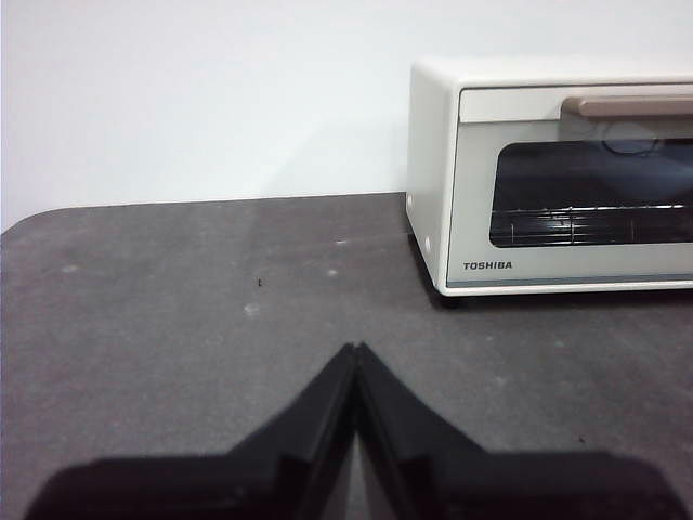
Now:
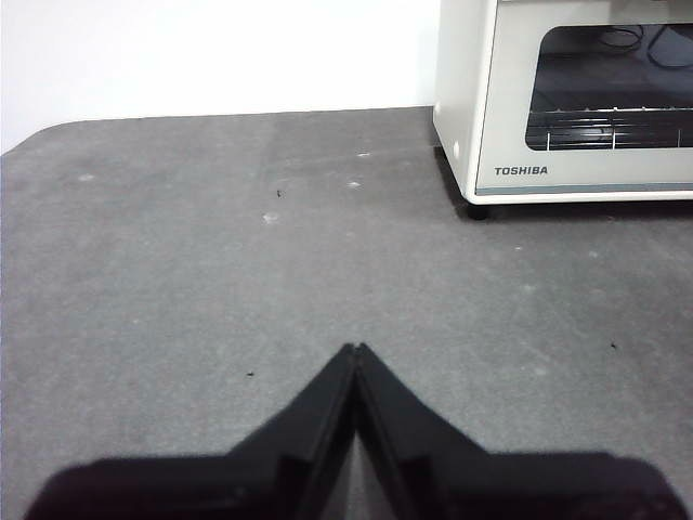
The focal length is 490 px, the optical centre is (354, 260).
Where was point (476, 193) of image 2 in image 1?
[448, 286]
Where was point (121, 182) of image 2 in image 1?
[105, 273]
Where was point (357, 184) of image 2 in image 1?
[336, 273]
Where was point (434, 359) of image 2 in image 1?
hidden
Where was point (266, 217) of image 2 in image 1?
[248, 308]
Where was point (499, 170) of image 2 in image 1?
[468, 265]
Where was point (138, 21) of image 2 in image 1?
[126, 117]
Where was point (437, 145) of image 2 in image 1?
[411, 233]
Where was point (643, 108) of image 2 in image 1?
[596, 207]
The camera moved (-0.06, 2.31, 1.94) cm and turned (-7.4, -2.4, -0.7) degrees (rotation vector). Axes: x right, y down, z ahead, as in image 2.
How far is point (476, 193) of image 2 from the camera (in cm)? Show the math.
Match in image 1: (448, 286)
Lens distortion: small
Corrected for the turn = (448, 286) rotated by (7.4, 2.4, 0.7) degrees = (470, 224)
Parallax in y = 224 - 193 = 31 px
Pixels from centre = 224 - 260 = -36 px
Depth = (focal length * move down - pixels from centre * move ahead) / parallax = (490 * 2.31 - (-36) * 1.94) / 31 = (1131.9 - (-69.84)) / 31 = 1201.74 / 31 = 38.8 cm
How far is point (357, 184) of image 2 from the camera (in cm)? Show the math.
Match in image 1: (336, 273)
Lens distortion: small
Corrected for the turn = (336, 273) rotated by (7.4, 2.4, 0.7) degrees = (357, 209)
Parallax in y = 209 - 184 = 25 px
Pixels from centre = 209 - 260 = -51 px
Depth = (focal length * move down - pixels from centre * move ahead) / parallax = (490 * 2.31 - (-51) * 1.94) / 25 = (1131.9 - (-98.94)) / 25 = 1230.84 / 25 = 49.2 cm
